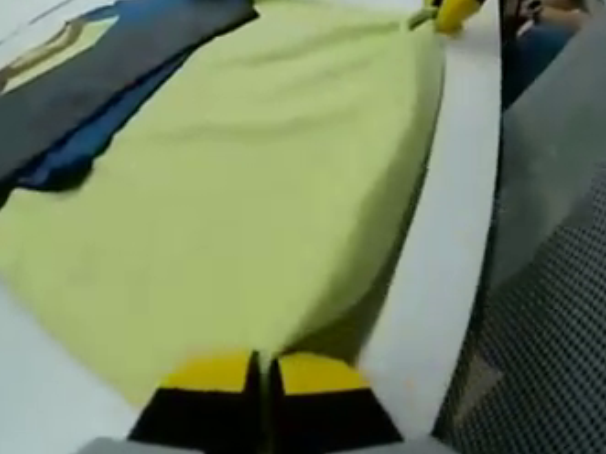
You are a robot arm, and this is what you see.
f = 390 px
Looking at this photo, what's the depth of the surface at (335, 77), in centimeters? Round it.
Close to 26 centimetres.
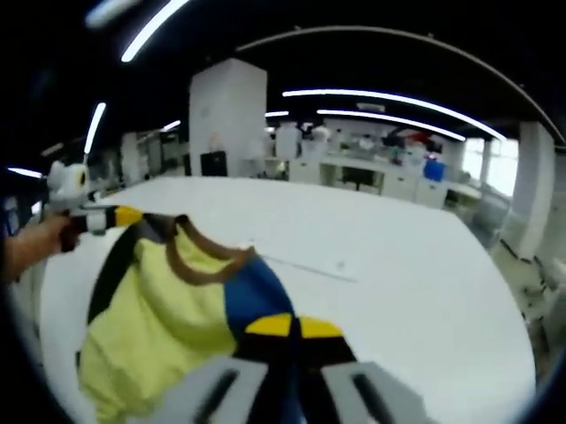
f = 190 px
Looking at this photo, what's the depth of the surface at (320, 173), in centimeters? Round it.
Close to 219 centimetres.
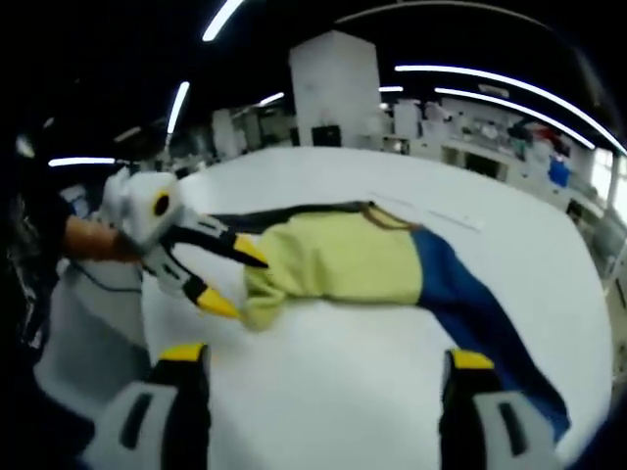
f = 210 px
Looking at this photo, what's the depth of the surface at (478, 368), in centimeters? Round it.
Close to 6 centimetres.
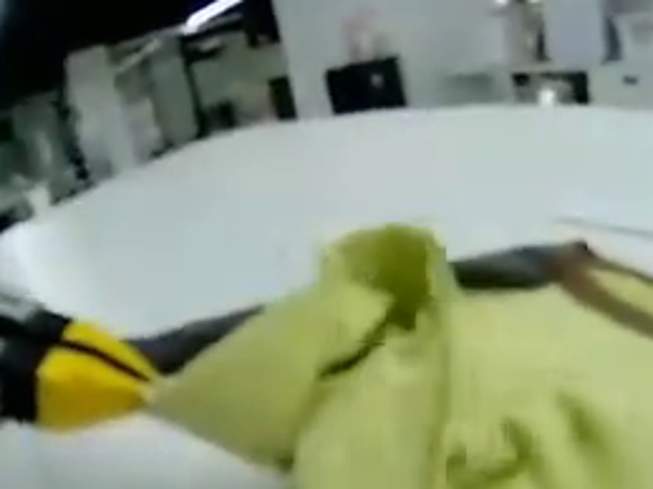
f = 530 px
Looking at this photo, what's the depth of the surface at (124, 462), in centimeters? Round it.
Close to 25 centimetres.
